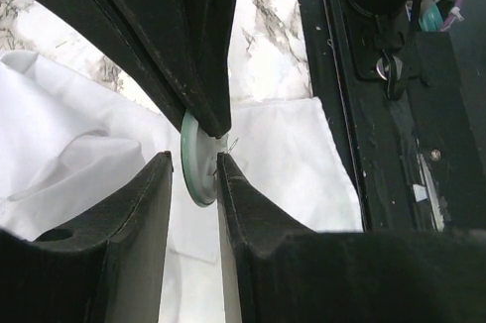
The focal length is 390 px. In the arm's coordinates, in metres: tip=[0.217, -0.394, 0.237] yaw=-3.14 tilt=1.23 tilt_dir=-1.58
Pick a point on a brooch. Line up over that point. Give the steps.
Brooch: at (198, 168)
Spot straight below the gripper: (192, 162)
Offset right in the picture ≈ 0.003 m
Offset up in the picture ≈ -0.006 m
Picture right, in the arm's axes = (cos(yaw), sin(yaw)) = (cos(-3.14), sin(-3.14)) = (-1.000, -0.002)
Picture up, in the arm's axes = (-sin(yaw), cos(yaw)) = (0.002, -1.000)
Move = offset right × picture right + offset up × picture up = 0.003 × (-1.000, -0.002) + (-0.006) × (0.002, -1.000) = (-0.003, 0.006) m
New position = tip + move = (0.217, -0.394) + (-0.003, 0.006) = (0.214, -0.388) m
Distance to move = √((-0.003)² + 0.006²) = 0.007 m
Lined up before the move (within 0.02 m)? 0.007 < 0.02, so yes
